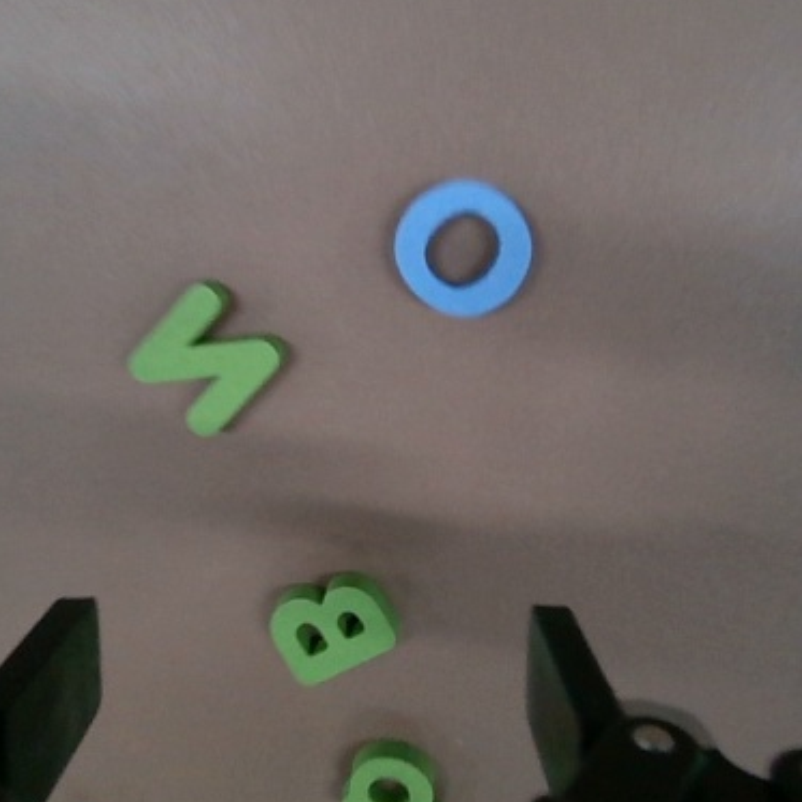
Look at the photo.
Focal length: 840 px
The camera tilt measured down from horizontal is 75 degrees.
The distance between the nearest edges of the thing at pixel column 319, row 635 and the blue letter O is 7.5 cm.
